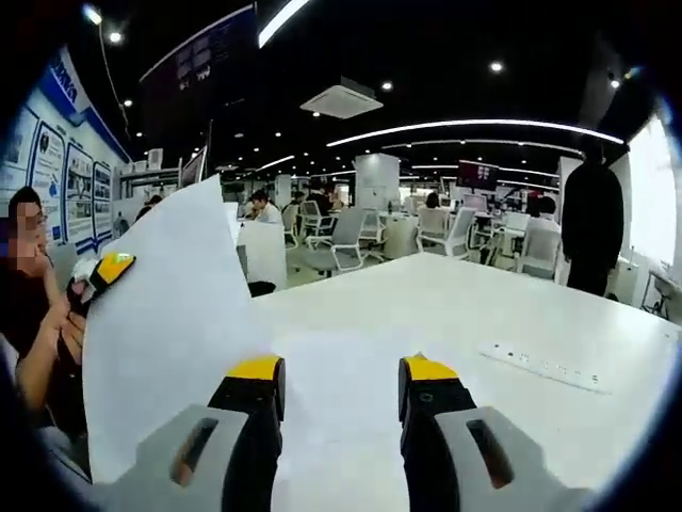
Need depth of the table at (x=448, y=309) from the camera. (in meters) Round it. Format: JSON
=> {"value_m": 0.45}
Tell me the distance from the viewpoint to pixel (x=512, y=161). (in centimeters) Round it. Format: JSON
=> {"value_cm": 373}
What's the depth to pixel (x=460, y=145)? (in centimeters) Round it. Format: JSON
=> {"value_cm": 426}
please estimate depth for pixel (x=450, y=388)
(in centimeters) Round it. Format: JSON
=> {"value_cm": 7}
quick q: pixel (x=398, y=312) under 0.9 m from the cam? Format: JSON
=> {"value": true}
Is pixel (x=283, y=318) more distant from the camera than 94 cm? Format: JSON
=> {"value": false}
